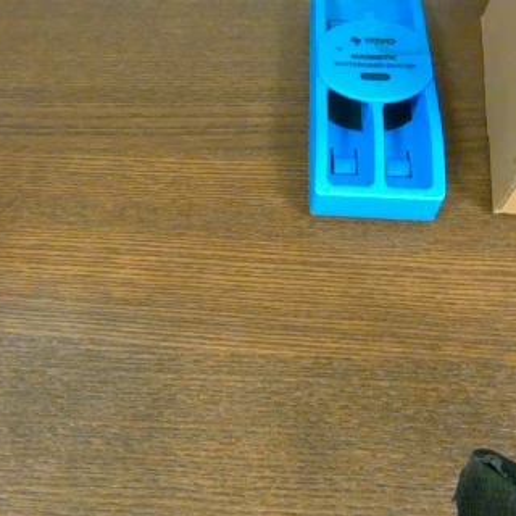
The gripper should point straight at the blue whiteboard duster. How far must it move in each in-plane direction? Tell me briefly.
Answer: You'd go 2.8 inches right and 1.6 inches up.
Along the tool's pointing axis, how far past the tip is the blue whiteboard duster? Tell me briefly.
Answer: 6.3 inches ahead.
